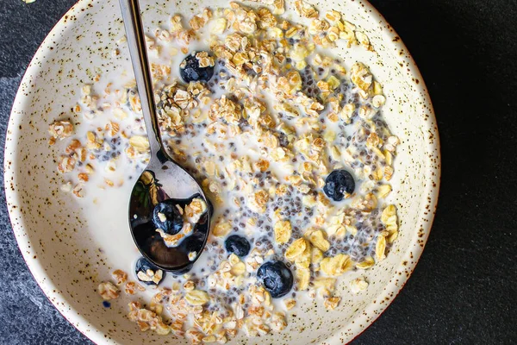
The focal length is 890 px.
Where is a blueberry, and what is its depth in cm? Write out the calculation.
Location: (276, 278)
Edge pixels: (264, 263), (287, 292)
Apparent span = √((287 - 264)² + (292 - 263)²) = 37 px
True span ≈ 1.5 cm
Depth = focal length · true span / apparent span = 890 · 1.5 / 37 = 36.1 cm
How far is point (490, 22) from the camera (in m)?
0.356
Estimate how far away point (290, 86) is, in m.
0.350
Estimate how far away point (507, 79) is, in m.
0.357
